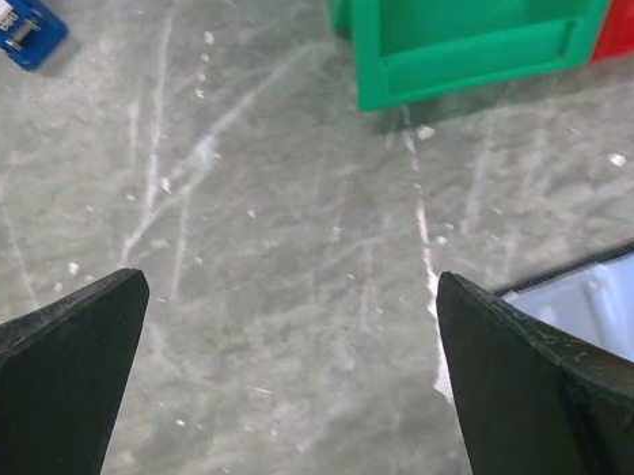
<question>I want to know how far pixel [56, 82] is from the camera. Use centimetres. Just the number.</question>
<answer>28.0</answer>
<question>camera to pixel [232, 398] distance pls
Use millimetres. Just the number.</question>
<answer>295</answer>
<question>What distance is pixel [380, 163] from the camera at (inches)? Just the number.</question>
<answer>11.5</answer>
